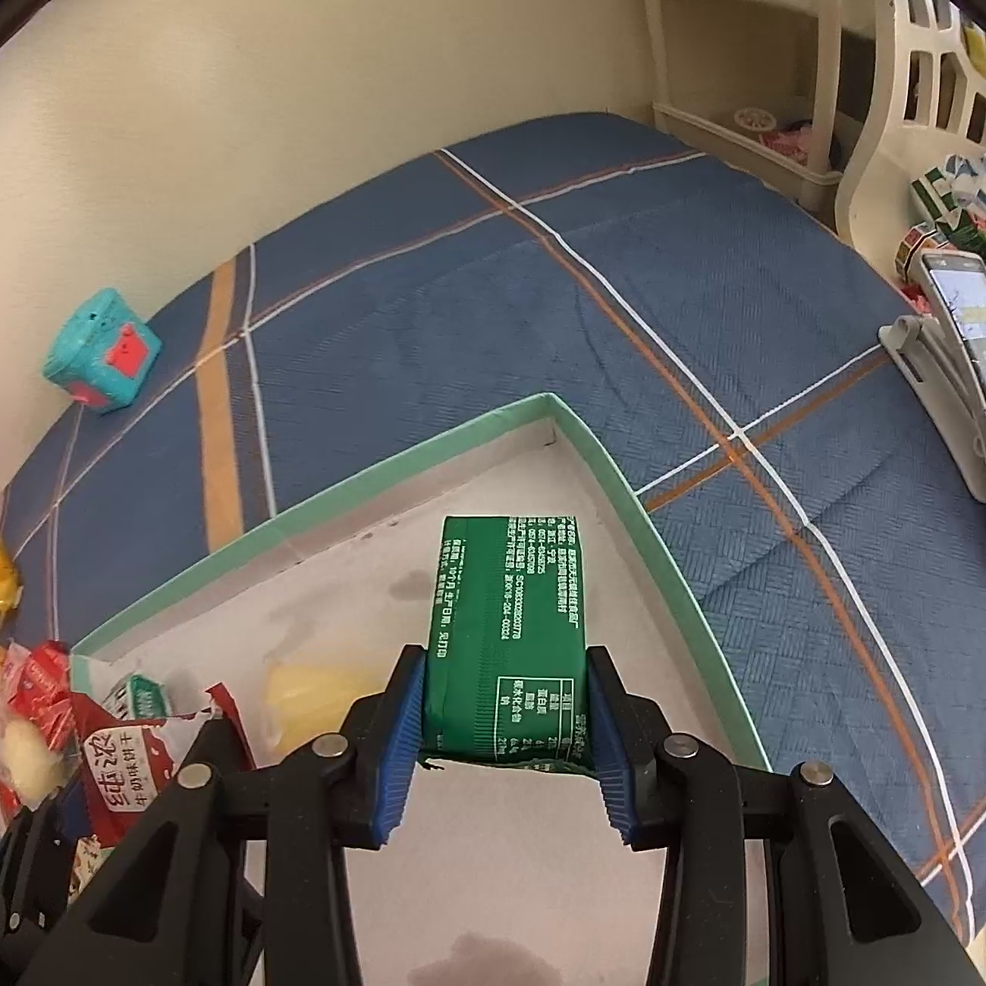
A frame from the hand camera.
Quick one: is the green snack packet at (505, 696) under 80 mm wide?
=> yes
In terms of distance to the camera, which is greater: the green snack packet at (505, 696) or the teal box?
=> the teal box
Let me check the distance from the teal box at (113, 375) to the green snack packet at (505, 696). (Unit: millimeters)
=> about 385 mm
